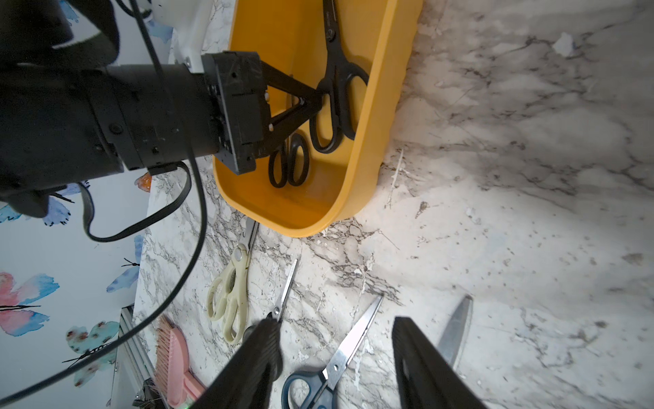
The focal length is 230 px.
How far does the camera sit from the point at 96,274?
1.697 feet

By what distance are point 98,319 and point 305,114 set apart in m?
0.710

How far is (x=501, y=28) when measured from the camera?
0.491ft

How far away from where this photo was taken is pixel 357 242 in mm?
205

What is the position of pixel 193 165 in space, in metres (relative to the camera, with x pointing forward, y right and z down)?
(0.139, -0.082, -0.021)

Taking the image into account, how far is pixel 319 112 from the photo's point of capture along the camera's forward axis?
0.742 feet

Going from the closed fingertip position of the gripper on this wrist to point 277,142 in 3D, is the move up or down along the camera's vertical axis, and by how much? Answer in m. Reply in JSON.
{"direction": "up", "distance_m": 0.092}

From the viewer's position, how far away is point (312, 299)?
23.3 centimetres

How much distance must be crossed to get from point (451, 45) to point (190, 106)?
7.10 inches

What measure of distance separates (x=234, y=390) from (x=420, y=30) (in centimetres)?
23.1

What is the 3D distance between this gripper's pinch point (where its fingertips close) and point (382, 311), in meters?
0.111

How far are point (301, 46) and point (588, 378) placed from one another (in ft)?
1.045

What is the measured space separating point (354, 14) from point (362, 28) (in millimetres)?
18

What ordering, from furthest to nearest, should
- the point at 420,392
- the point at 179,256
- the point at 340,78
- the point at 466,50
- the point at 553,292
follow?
the point at 179,256
the point at 340,78
the point at 466,50
the point at 553,292
the point at 420,392

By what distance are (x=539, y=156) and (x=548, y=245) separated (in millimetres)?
49

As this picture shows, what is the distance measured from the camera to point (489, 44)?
0.503 feet

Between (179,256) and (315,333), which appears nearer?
(315,333)

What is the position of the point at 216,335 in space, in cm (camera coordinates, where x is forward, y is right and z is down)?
(33.2, -16.3, 17.9)

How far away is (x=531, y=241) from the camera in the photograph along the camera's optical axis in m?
0.139

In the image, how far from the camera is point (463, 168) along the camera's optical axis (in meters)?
0.160

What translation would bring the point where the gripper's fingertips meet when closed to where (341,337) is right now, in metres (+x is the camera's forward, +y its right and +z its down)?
(0.117, 0.012, 0.066)

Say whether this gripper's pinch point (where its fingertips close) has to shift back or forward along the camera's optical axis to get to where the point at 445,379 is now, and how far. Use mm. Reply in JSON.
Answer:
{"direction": "back", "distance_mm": 37}

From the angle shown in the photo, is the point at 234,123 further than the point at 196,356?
No

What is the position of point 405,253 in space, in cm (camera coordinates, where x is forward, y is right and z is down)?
(18.1, 6.1, 3.7)

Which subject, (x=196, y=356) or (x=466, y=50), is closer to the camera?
(x=466, y=50)

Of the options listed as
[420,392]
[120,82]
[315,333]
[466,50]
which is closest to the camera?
[420,392]

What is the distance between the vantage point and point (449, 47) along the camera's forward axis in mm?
167
